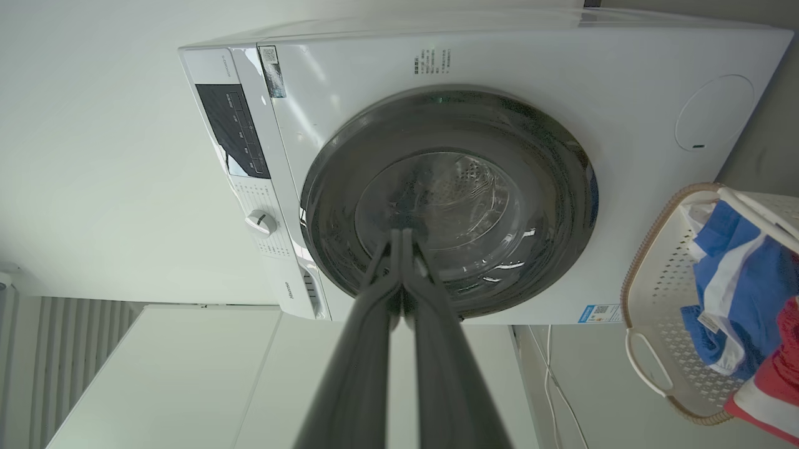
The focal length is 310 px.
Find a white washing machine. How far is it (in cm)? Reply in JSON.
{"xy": [506, 130], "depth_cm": 40.6}
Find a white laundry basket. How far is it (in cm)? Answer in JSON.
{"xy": [658, 289], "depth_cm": 52.9}
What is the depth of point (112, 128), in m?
1.103
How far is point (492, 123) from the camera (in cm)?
40.0
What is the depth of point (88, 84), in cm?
100.8
